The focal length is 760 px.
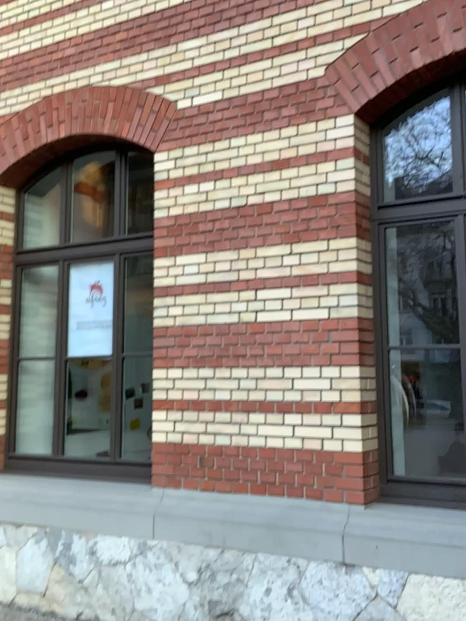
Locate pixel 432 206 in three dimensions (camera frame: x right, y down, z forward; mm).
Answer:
(1190, -620, 4455)

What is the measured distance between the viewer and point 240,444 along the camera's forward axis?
16.0 ft

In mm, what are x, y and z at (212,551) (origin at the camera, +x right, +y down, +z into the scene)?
(-125, 1483, 4782)

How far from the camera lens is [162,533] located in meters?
5.00

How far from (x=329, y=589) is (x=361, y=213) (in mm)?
2175

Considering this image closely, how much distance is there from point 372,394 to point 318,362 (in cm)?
37

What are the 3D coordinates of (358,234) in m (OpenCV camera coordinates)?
(0.75, -0.45, 4.51)

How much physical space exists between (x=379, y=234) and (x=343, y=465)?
4.57 ft

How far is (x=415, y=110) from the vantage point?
4.62m

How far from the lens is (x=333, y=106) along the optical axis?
4667mm

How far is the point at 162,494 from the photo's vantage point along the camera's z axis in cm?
506

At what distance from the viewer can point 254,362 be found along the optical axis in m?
4.85

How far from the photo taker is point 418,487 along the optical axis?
14.6 feet

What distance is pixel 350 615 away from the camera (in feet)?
14.0

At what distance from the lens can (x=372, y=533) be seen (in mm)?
4234
